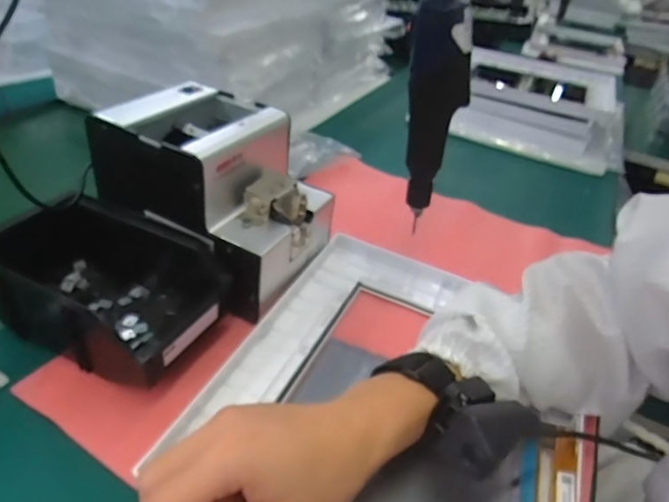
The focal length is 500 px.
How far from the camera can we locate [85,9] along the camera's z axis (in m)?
0.637

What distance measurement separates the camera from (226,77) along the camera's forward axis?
0.598 meters

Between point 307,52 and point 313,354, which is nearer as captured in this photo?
point 313,354

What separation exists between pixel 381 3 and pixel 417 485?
2.756ft

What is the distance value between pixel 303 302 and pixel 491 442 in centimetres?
22.7

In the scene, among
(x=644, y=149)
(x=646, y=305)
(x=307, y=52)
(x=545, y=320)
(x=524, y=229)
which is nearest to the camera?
(x=646, y=305)

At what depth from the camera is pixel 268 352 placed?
396 millimetres

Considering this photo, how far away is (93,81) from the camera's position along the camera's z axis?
0.705 m

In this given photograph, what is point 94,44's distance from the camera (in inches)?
26.24

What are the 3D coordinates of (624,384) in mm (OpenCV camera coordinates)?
(198, 91, 343)

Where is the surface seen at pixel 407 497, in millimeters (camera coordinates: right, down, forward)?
(44, 149, 302)

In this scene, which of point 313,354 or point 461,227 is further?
point 461,227

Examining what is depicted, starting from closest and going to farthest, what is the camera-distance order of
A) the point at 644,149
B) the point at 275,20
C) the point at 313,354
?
1. the point at 313,354
2. the point at 275,20
3. the point at 644,149

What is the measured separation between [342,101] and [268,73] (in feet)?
0.781

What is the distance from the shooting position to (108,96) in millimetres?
707

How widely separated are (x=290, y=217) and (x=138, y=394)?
184 mm

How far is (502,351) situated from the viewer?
31.1cm

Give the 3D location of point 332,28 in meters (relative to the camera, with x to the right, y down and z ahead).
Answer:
(-0.003, -0.343, 0.766)

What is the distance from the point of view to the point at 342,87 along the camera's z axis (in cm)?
86.3

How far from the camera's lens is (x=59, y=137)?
2.350 ft

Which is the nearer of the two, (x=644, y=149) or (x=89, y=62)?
(x=89, y=62)

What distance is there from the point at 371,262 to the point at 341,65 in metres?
0.468

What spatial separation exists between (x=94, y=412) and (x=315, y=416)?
173 mm
